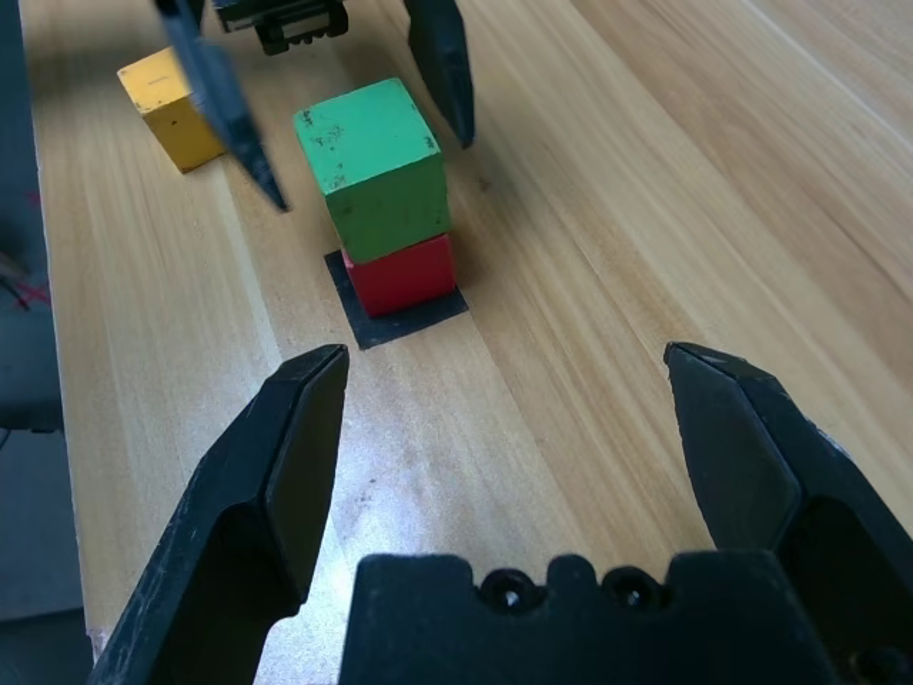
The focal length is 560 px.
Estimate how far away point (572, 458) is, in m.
0.206
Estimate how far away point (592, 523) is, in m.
0.195
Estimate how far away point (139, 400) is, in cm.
22.8
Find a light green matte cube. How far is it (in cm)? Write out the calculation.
Location: (373, 150)
Edges: (348, 93), (411, 244)
Size in the image = sqrt((411 - 348)^2 + (244 - 93)^2) = 164 px
True size ≈ 5.6 cm
Distance from the camera = focal length * true size / size in the image = 560 * 5.6 / 164 = 19.1 cm
